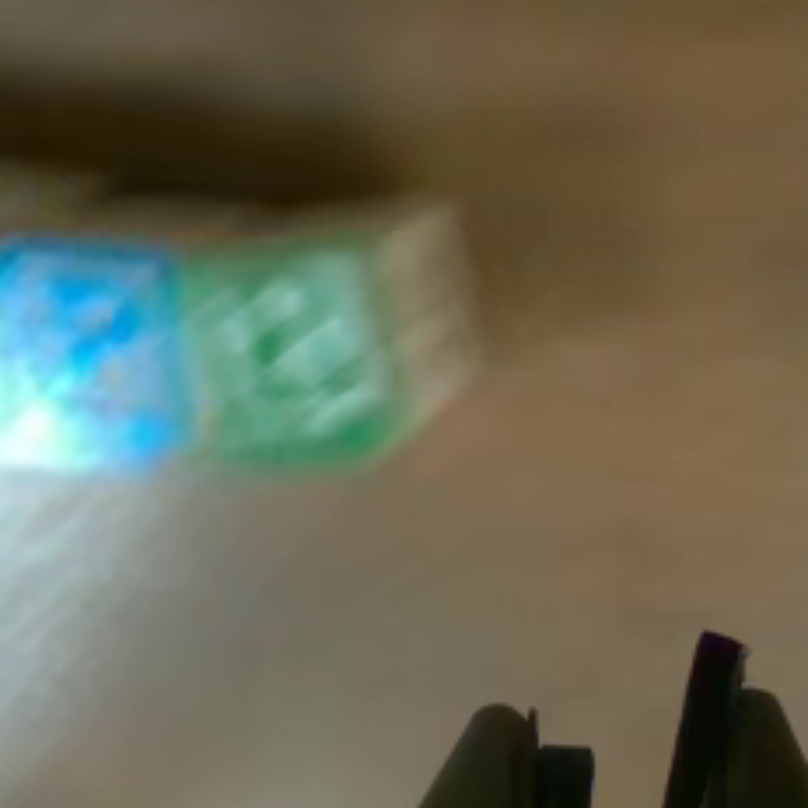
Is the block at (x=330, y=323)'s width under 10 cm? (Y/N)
Y
